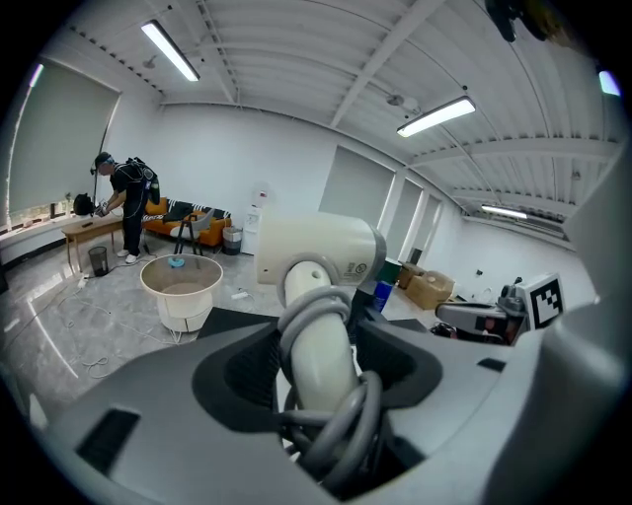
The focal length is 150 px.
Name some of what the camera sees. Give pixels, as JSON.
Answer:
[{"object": "handle", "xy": [321, 355]}, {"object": "barrel", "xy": [321, 254]}]

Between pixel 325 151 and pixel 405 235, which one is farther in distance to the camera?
pixel 405 235

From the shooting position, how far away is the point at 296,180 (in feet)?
8.099

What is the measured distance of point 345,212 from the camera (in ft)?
9.528

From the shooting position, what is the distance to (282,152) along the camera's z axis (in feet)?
7.407

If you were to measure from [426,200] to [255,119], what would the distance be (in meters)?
4.092

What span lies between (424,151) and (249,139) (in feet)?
10.276

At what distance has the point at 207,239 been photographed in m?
1.853

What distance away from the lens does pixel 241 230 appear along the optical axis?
228.2 cm

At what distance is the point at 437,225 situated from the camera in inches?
131.83

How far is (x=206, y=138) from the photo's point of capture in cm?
184.3

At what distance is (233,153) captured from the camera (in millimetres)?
2063

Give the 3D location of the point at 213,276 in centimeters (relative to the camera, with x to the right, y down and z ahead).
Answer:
(-85.5, 20.3, 108.4)

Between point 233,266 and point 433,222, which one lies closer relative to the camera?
point 233,266

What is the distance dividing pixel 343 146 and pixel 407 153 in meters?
1.329

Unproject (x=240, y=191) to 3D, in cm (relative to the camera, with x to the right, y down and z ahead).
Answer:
(-131.6, -104.8, 230.0)

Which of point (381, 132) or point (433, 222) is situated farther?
point (433, 222)

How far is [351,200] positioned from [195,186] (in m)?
2.938
